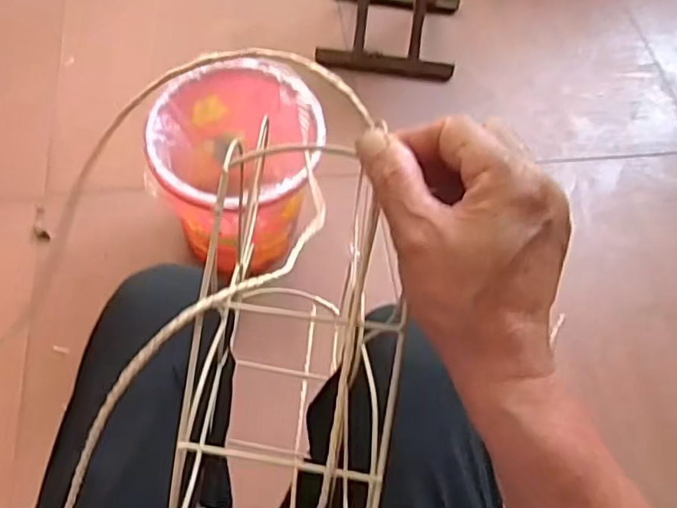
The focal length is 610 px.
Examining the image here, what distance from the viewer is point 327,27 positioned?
124.4cm

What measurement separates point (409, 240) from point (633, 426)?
81.8 cm

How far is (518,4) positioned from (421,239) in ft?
3.863

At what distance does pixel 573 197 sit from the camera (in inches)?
44.36

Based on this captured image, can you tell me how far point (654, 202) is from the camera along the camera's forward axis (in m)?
1.140

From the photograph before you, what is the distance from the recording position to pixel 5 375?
872 millimetres

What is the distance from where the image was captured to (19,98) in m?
1.126

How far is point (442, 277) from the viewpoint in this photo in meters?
0.297

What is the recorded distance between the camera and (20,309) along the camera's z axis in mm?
938

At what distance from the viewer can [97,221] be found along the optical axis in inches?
39.52

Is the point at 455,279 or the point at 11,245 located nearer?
the point at 455,279

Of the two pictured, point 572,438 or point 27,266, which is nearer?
point 572,438

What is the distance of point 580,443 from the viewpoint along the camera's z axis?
0.971 ft

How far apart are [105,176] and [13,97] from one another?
310 millimetres

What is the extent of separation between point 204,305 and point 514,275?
0.157 meters

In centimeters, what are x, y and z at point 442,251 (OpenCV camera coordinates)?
(4.5, -0.2, 29.6)

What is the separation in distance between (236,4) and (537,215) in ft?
3.688

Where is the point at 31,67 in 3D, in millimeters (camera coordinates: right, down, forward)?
(-638, -388, 1161)

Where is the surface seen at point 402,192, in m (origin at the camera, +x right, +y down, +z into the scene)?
(0.029, -0.031, 0.306)

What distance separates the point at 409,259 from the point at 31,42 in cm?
119.4
